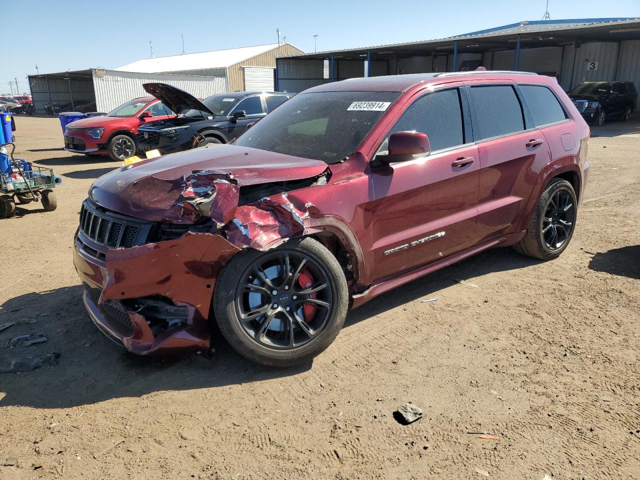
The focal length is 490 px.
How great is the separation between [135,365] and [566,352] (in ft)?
9.83

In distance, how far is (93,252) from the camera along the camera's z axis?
3213 millimetres

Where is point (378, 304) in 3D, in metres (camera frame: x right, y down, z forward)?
(0.51, 0.56, 4.29)

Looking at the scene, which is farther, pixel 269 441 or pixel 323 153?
pixel 323 153

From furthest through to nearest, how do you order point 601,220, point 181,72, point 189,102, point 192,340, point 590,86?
point 181,72, point 590,86, point 189,102, point 601,220, point 192,340

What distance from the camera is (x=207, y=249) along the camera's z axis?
2871mm

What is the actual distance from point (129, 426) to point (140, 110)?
12548 millimetres

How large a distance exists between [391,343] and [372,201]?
1.06m

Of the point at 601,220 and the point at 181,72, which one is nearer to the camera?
the point at 601,220

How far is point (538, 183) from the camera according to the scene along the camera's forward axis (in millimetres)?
4734

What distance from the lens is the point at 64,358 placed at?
3.44 m

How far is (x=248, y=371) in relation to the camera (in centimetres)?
327

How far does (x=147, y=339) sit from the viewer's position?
303 cm

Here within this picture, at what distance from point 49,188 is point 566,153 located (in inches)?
293

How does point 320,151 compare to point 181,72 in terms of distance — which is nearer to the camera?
point 320,151

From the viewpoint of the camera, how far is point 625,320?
390cm

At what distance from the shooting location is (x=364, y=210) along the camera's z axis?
3.47m

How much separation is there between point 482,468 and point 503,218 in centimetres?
264

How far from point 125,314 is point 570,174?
459cm

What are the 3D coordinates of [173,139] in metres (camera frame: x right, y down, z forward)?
(-2.95, -2.02, 9.88)

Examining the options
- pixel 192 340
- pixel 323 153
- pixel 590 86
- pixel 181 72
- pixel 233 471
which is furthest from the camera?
pixel 181 72

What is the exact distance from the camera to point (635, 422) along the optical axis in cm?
275

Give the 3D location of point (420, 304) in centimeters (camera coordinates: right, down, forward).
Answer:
(87, 55, 425)
